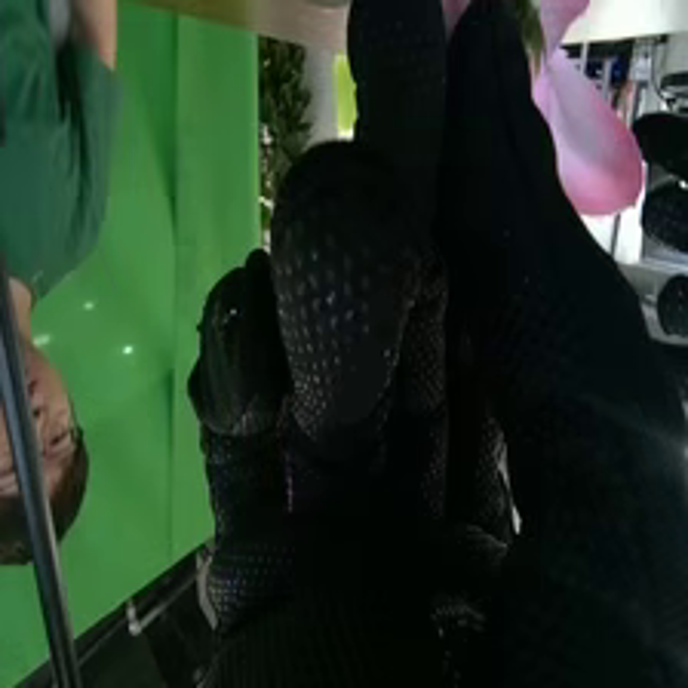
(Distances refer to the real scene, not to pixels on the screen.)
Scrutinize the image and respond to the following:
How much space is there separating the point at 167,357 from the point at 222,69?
51.3 centimetres

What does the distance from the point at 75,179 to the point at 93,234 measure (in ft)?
0.249

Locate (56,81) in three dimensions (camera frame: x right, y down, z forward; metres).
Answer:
(-0.527, -0.265, 0.624)

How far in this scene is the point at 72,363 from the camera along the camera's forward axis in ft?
2.937

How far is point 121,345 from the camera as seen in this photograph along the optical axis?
37.85 inches

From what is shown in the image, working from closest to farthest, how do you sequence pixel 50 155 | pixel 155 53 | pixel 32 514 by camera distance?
pixel 32 514 < pixel 50 155 < pixel 155 53

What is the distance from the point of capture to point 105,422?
0.972 m

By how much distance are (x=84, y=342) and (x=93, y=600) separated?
458 mm

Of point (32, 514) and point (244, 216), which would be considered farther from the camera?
point (244, 216)

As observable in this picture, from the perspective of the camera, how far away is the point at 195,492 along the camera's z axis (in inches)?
45.62

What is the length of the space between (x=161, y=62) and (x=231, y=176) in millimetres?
246

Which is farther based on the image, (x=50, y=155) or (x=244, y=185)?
(x=244, y=185)

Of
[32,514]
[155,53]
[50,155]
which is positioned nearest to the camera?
[32,514]

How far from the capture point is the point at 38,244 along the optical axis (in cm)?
61.8

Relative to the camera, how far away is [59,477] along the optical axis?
2.063ft

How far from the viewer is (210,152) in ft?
3.377

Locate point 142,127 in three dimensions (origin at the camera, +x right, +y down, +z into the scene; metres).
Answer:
(-0.544, -0.320, 0.915)

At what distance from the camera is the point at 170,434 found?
42.63 inches

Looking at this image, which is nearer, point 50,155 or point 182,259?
point 50,155

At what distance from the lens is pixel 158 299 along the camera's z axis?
3.284 feet

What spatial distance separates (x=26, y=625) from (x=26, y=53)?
2.885 feet

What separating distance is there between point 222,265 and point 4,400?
82.9 cm

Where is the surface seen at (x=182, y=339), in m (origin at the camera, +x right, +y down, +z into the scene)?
(-0.507, -0.003, 1.065)
